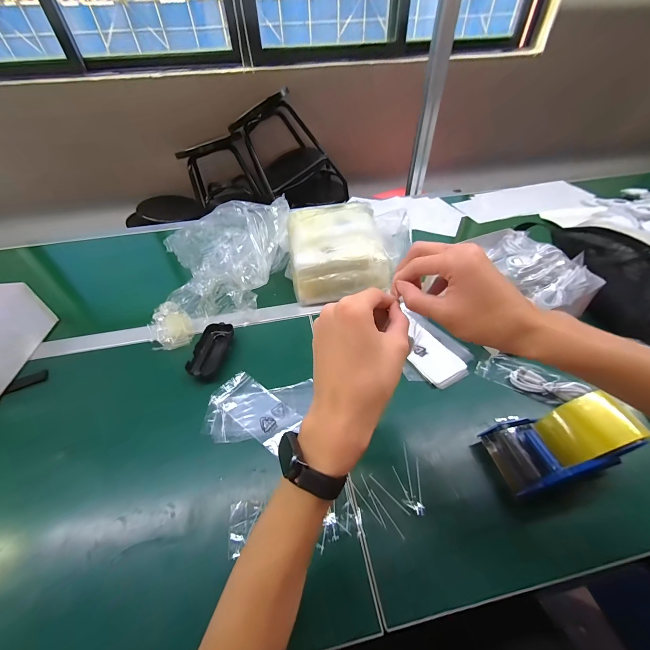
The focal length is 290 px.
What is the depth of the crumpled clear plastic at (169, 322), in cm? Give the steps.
Opposite edges: (168, 301), (168, 350)
Real size ~ 9.0 cm
Apparent size = 350 - 301 = 49 px
Distance from the camera = focal length * real size / apparent size = 290 * 9.0 / 49 = 53.3 cm
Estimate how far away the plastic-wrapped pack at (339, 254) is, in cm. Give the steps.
Opposite edges: (291, 277), (391, 261)
Real size ~ 22.0 cm
Apparent size = sqrt((391 - 291)**2 + (277 - 261)**2) = 101 px
Distance from the camera = focal length * real size / apparent size = 290 * 22.0 / 101 = 63.2 cm
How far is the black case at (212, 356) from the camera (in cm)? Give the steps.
Opposite edges: (225, 323), (196, 380)
Real size ~ 11.1 cm
Apparent size = sqrt((225 - 196)**2 + (380 - 323)**2) = 64 px
Distance from the camera = focal length * real size / apparent size = 290 * 11.1 / 64 = 50.3 cm
